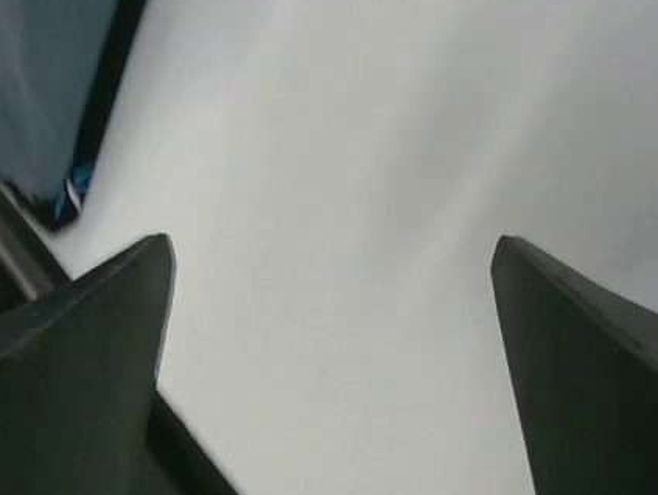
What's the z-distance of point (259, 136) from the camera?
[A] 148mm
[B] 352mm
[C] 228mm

[B]

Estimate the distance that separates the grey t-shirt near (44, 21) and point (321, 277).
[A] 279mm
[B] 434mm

[A]

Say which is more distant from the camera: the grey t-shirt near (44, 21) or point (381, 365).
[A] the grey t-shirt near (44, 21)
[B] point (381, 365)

[A]

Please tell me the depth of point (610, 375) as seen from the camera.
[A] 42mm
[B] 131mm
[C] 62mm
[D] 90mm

[D]

